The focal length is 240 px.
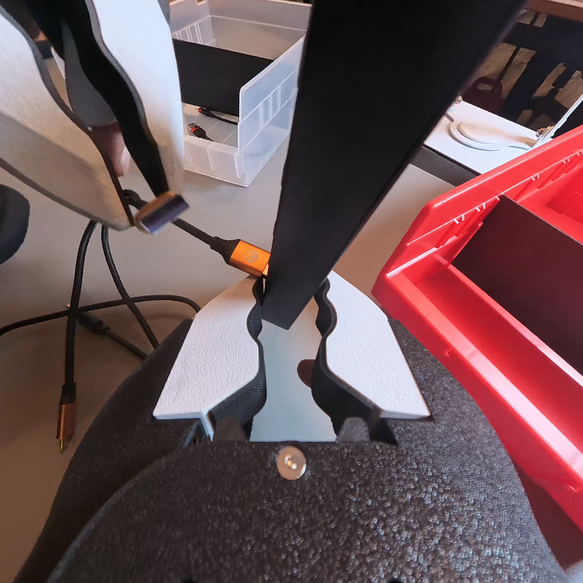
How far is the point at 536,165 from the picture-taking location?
0.581 feet

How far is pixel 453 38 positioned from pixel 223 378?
8.0 cm

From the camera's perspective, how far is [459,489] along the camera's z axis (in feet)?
0.150

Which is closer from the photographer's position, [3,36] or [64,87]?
[3,36]

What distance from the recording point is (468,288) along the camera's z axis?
22.5 cm

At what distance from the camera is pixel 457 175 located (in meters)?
0.319

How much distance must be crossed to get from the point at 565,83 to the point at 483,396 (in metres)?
2.368

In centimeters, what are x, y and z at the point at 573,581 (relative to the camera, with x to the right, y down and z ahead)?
(15.4, 15.9, 13.4)

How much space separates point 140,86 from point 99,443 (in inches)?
3.81

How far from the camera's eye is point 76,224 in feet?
0.850

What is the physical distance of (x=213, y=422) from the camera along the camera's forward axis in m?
0.063

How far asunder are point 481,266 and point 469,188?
0.100m

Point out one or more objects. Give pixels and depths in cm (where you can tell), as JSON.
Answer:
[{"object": "red bin", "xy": [410, 284], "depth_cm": 16.8}, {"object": "clear bin", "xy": [268, 104]}]

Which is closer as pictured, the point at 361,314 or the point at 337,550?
the point at 337,550

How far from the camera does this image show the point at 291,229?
68 millimetres

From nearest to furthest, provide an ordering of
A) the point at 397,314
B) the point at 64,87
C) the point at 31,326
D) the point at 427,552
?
the point at 427,552
the point at 397,314
the point at 31,326
the point at 64,87

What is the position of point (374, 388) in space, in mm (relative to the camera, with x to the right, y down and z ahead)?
(23, 27, 68)

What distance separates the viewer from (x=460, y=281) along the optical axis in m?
0.228
